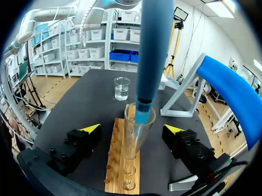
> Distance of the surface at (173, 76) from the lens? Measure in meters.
Close to 1.946 m.
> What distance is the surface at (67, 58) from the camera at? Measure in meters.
Somewhere near 1.602 m.
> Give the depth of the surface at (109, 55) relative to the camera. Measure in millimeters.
The depth is 1607 mm.
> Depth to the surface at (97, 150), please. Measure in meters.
0.191 m, roughly.
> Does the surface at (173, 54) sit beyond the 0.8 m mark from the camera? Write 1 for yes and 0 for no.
1
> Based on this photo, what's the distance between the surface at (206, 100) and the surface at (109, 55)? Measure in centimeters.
They're about 214.7 cm apart.
